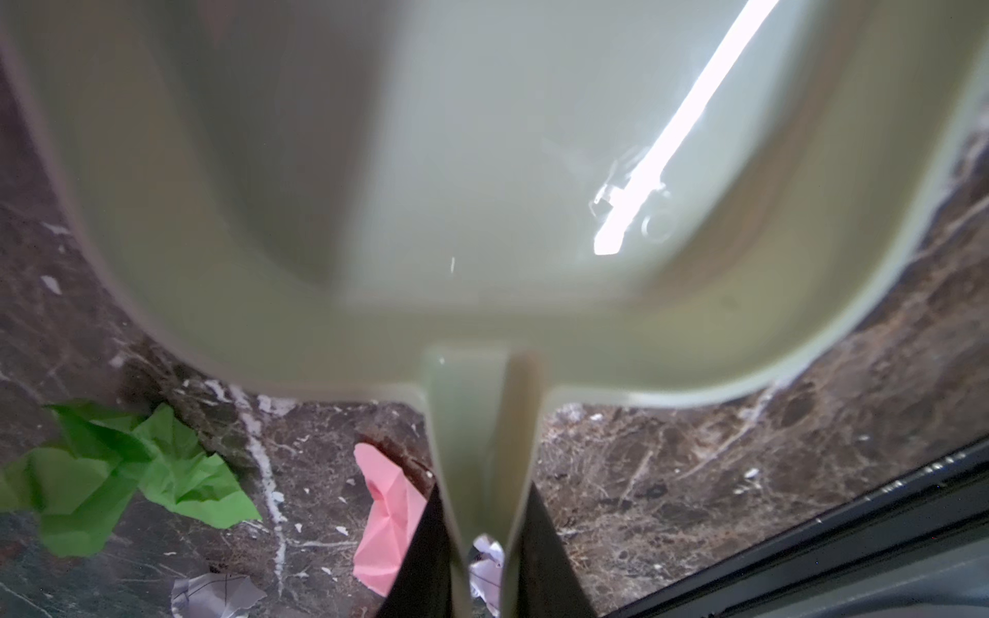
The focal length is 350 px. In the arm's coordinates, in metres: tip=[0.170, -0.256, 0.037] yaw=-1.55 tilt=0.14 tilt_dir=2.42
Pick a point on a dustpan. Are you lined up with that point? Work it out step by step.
Dustpan: at (486, 213)
Where the gripper would land: (489, 411)
Gap right in the picture ~ -0.001 m
Gap up in the picture ~ 0.068 m
Picture right, in the arm's axes = (cos(yaw), sin(yaw)) = (cos(-1.55), sin(-1.55)) = (0.021, -1.000)
Picture up, in the arm's axes = (-sin(yaw), cos(yaw)) = (1.000, 0.021)
Move = gap right * picture right + gap up * picture up = -0.001 * (0.021, -1.000) + 0.068 * (1.000, 0.021) = (0.068, 0.002) m
Goal = tip + move = (0.170, -0.256) + (0.068, 0.002) = (0.238, -0.254) m
Distance to move = sqrt(0.068**2 + 0.002**2) = 0.068 m
Lined up (within 0.02 m)? 0.068 >= 0.02, so no
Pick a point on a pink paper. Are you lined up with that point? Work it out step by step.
Pink paper: at (399, 503)
Where the gripper would land: (489, 411)
Gap right in the picture ~ -0.034 m
Gap up in the picture ~ -0.041 m
Picture right, in the arm's axes = (cos(yaw), sin(yaw)) = (cos(-1.55), sin(-1.55)) = (0.021, -1.000)
Picture up, in the arm's axes = (-sin(yaw), cos(yaw)) = (1.000, 0.021)
Move = gap right * picture right + gap up * picture up = -0.034 * (0.021, -1.000) + (-0.041) * (1.000, 0.021) = (-0.042, 0.033) m
Goal = tip + move = (0.170, -0.256) + (-0.042, 0.033) = (0.128, -0.223) m
Distance to move = sqrt((-0.042)**2 + 0.033**2) = 0.053 m
Lined up (within 0.02 m)? 0.053 >= 0.02, so no
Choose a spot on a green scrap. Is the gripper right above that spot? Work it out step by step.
Green scrap: at (118, 453)
Where the gripper would land: (489, 411)
Gap right in the picture ~ -0.125 m
Gap up in the picture ~ -0.011 m
Picture right, in the arm's axes = (cos(yaw), sin(yaw)) = (cos(-1.55), sin(-1.55)) = (0.021, -1.000)
Picture up, in the arm's axes = (-sin(yaw), cos(yaw)) = (1.000, 0.021)
Move = gap right * picture right + gap up * picture up = -0.125 * (0.021, -1.000) + (-0.011) * (1.000, 0.021) = (-0.014, 0.125) m
Goal = tip + move = (0.170, -0.256) + (-0.014, 0.125) = (0.156, -0.131) m
Distance to move = sqrt((-0.014)**2 + 0.125**2) = 0.126 m
Lined up (within 0.02 m)? 0.126 >= 0.02, so no
